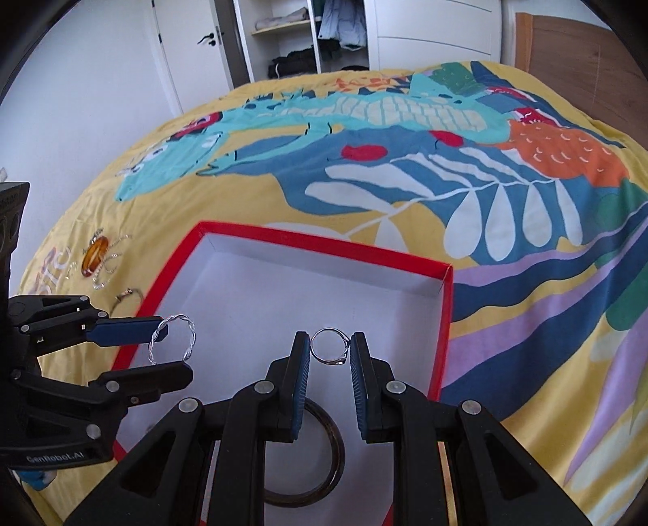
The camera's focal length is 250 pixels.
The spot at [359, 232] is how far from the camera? 21.4 cm or so.
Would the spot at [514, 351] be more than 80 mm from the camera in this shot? Yes.
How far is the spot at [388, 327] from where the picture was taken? The camera is 16.0 cm from the spot at [388, 327].
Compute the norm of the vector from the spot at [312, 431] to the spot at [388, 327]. ~8.3 cm
